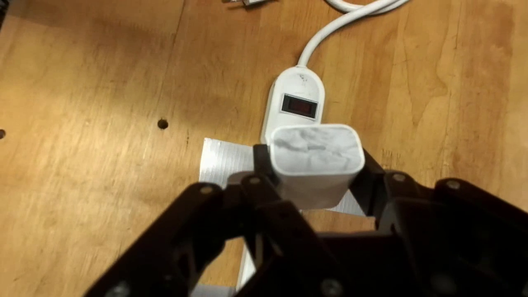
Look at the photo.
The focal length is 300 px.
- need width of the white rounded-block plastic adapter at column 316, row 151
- About 4.4 cm.
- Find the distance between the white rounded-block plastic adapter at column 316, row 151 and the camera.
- It's roughly 14.0 cm from the lens.
